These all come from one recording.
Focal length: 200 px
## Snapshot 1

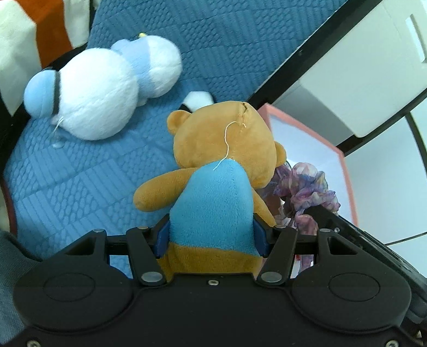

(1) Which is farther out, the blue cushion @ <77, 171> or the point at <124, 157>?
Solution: Between the blue cushion @ <77, 171> and the point at <124, 157>, the greater distance from the camera belongs to the point at <124, 157>.
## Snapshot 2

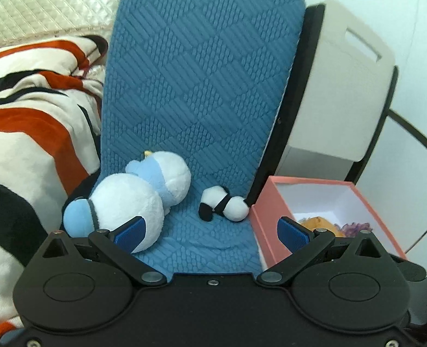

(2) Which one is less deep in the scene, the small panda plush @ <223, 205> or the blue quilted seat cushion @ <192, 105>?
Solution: Comparing the small panda plush @ <223, 205> and the blue quilted seat cushion @ <192, 105>, the smaller distance from the camera belongs to the blue quilted seat cushion.
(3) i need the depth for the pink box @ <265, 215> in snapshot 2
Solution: The pink box @ <265, 215> in snapshot 2 is at a depth of 0.413 metres.
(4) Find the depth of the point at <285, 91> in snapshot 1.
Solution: From the lens, the point at <285, 91> in snapshot 1 is about 0.346 metres away.
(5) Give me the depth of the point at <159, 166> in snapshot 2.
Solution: Looking through the camera, the point at <159, 166> in snapshot 2 is about 0.379 metres away.
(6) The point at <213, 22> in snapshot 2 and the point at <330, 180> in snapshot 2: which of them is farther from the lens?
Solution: Between the point at <213, 22> in snapshot 2 and the point at <330, 180> in snapshot 2, the greater distance from the camera belongs to the point at <330, 180> in snapshot 2.
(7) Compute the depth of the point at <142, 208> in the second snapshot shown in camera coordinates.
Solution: From the lens, the point at <142, 208> in the second snapshot shown is about 0.313 metres away.
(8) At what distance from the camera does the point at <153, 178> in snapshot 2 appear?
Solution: Along the camera's viewing axis, the point at <153, 178> in snapshot 2 is 0.367 metres out.
